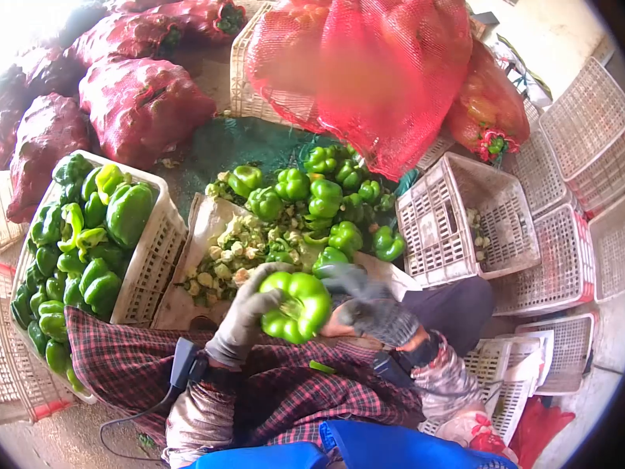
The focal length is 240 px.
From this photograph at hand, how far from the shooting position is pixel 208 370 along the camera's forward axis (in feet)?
0.85

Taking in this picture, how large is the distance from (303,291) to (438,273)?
0.48 meters

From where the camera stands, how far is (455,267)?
0.54m

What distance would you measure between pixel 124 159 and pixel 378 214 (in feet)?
2.78

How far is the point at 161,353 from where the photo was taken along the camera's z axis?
287mm

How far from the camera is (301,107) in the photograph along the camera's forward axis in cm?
49.0

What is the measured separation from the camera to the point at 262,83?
1.364 feet

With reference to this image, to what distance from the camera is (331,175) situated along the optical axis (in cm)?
77.2

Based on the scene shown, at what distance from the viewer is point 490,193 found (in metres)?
0.80

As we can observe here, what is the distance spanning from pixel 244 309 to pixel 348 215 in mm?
529

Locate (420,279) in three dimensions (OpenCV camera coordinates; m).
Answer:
(0.333, 0.141, 0.676)

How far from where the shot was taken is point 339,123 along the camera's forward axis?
485 mm

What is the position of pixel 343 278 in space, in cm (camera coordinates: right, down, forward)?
(3.9, 5.5, 30.1)

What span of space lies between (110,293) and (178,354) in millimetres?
192

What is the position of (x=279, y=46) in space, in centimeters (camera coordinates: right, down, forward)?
(-5.7, -36.9, 36.2)

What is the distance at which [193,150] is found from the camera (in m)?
0.75
